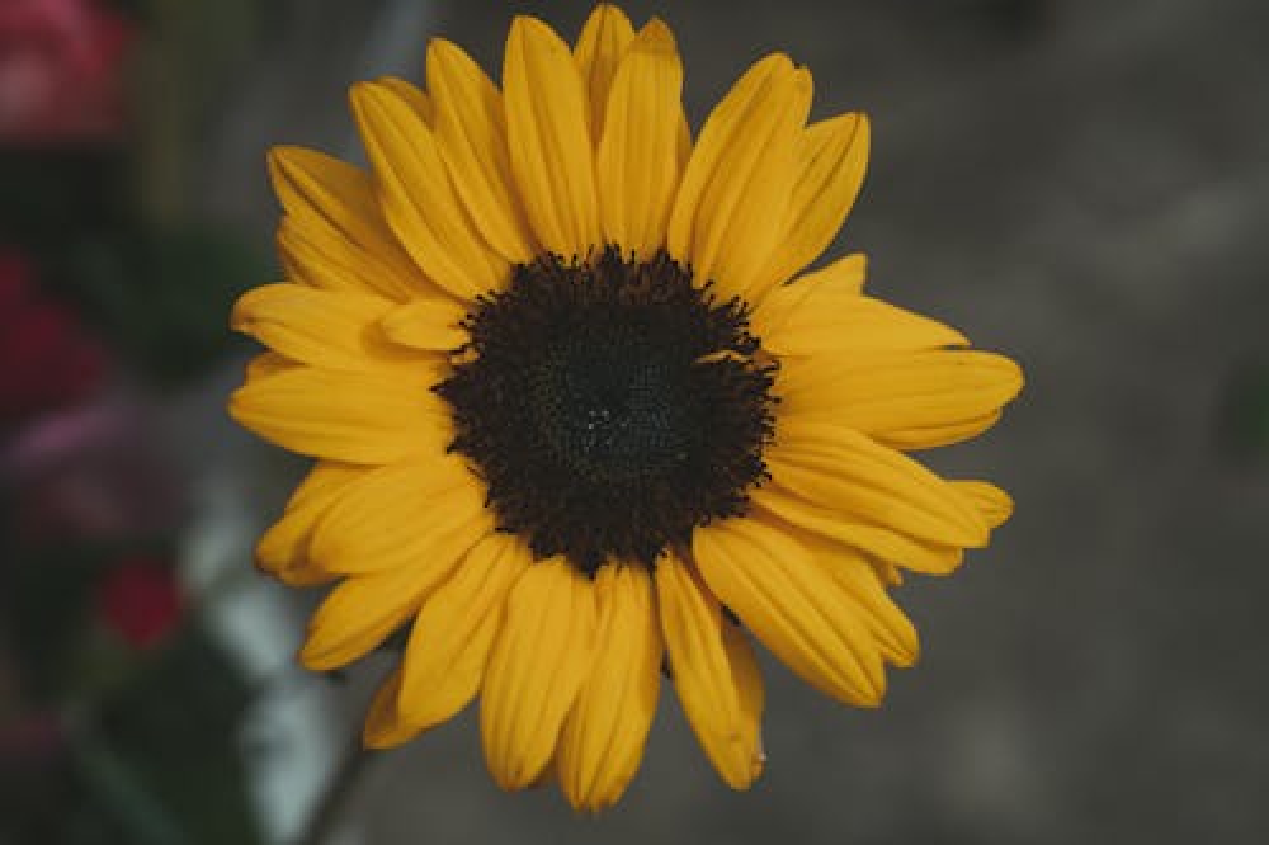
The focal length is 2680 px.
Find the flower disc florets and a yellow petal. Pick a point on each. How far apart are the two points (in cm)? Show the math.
Flower disc florets: at (610, 407), depth ≈ 44.0 cm
Yellow petal: at (902, 394), depth ≈ 41.1 cm
Difference across the image ≈ 4.5 cm
Depth difference = 44.0 - 41.1 = 2.9 cm
Total distance = sqrt(difference across the image^2 + depth difference^2) = sqrt(4.5^2 + 2.9^2) = 5.4 cm
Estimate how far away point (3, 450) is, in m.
0.609
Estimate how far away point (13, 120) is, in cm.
62.8
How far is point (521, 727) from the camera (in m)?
0.395
